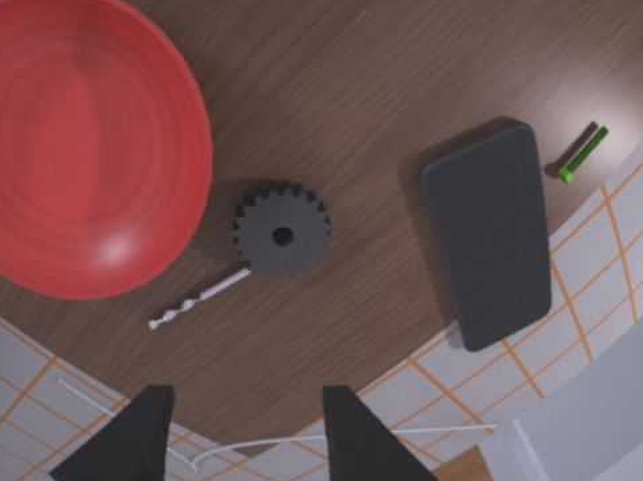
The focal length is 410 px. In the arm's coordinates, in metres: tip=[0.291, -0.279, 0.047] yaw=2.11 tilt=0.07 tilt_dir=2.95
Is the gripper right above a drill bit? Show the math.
Drill bit: at (204, 295)
Going straight down, the gripper lands at: (247, 253)
Error right in the picture ≈ -0.025 m
Error up in the picture ≈ -0.022 m
Picture right, in the arm's axes = (cos(yaw), sin(yaw)) = (cos(2.11), sin(2.11)) = (-0.513, 0.858)
Picture up, in the arm's axes = (-sin(yaw), cos(yaw)) = (-0.858, -0.513)
Move = error right × picture right + error up × picture up = -0.025 × (-0.513, 0.858) + (-0.022) × (-0.858, -0.513) = (0.032, -0.010) m
Target = tip + move = (0.291, -0.279) + (0.032, -0.010) = (0.323, -0.289) m
Distance to move = √(0.032² + (-0.010)²) = 0.034 m
Lined up (within 0.02 m)? 0.034 ≥ 0.02, so no
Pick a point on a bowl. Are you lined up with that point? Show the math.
Bowl: at (68, 141)
Going straight down, the gripper lands at: (247, 253)
Error right in the picture ≈ -0.085 m
Error up in the picture ≈ 0.067 m
Picture right, in the arm's axes = (cos(yaw), sin(yaw)) = (cos(2.11), sin(2.11)) = (-0.513, 0.858)
Picture up, in the arm's axes = (-sin(yaw), cos(yaw)) = (-0.858, -0.513)
Move = error right × picture right + error up × picture up = -0.085 × (-0.513, 0.858) + 0.067 × (-0.858, -0.513) = (-0.014, -0.107) m
Target = tip + move = (0.291, -0.279) + (-0.014, -0.107) = (0.277, -0.386) m
Distance to move = √((-0.014)² + (-0.107)²) = 0.108 m
Lined up (within 0.02 m)? 0.108 ≥ 0.02, so no
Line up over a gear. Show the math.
Gear: at (275, 215)
Going straight down, the gripper lands at: (247, 253)
Error right in the picture ≈ 0.013 m
Error up in the picture ≈ 0.028 m
Picture right, in the arm's axes = (cos(yaw), sin(yaw)) = (cos(2.11), sin(2.11)) = (-0.513, 0.858)
Picture up, in the arm's axes = (-sin(yaw), cos(yaw)) = (-0.858, -0.513)
Move = error right × picture right + error up × picture up = 0.013 × (-0.513, 0.858) + 0.028 × (-0.858, -0.513) = (-0.031, -0.003) m
Target = tip + move = (0.291, -0.279) + (-0.031, -0.003) = (0.260, -0.282) m
Distance to move = √((-0.031)² + (-0.003)²) = 0.031 m
Already lined up (within 0.02 m)? 0.031 ≥ 0.02, so no
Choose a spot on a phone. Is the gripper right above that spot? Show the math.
Phone: at (491, 232)
Going straight down, the gripper lands at: (247, 253)
Error right in the picture ≈ 0.137 m
Error up in the picture ≈ 0.013 m
Picture right, in the arm's axes = (cos(yaw), sin(yaw)) = (cos(2.11), sin(2.11)) = (-0.513, 0.858)
Picture up, in the arm's axes = (-sin(yaw), cos(yaw)) = (-0.858, -0.513)
Move = error right × picture right + error up × picture up = 0.137 × (-0.513, 0.858) + 0.013 × (-0.858, -0.513) = (-0.081, 0.111) m
Target = tip + move = (0.291, -0.279) + (-0.081, 0.111) = (0.210, -0.168) m
Distance to move = √((-0.081)² + 0.111²) = 0.137 m
Lined up (within 0.02 m)? 0.137 ≥ 0.02, so no
